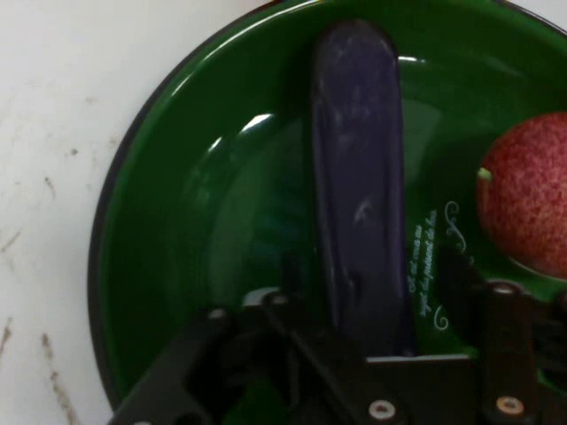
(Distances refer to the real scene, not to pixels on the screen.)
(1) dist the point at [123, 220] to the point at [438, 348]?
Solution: Approximately 13.2 centimeters
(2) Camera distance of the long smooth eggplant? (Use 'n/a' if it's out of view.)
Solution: Approximately 18.3 centimeters
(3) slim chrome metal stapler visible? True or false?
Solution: False
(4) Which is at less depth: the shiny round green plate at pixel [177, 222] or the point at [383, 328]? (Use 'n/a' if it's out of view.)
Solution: The point at [383, 328]
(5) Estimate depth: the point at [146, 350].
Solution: Approximately 19.5 centimeters
